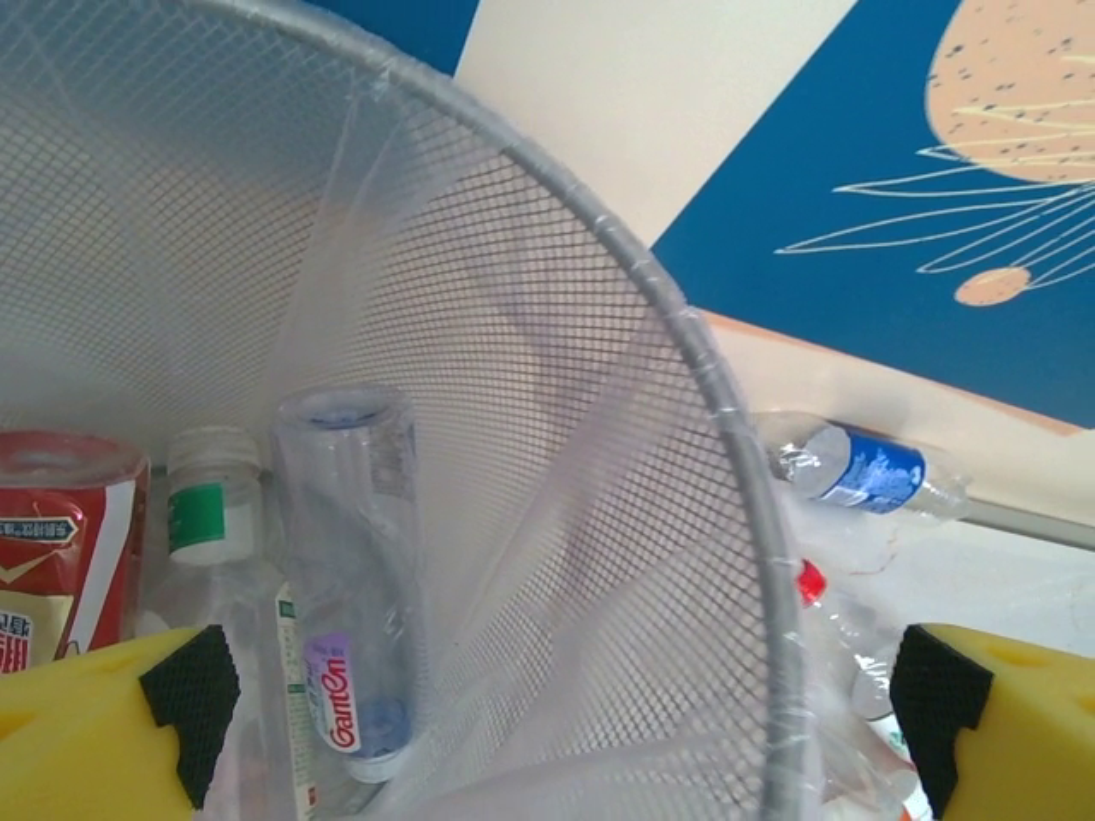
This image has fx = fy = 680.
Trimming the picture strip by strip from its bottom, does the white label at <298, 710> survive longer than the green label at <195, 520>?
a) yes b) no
b
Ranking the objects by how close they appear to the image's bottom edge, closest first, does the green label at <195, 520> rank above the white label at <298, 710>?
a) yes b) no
b
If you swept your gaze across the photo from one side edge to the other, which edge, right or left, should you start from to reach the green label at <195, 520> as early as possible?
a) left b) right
a
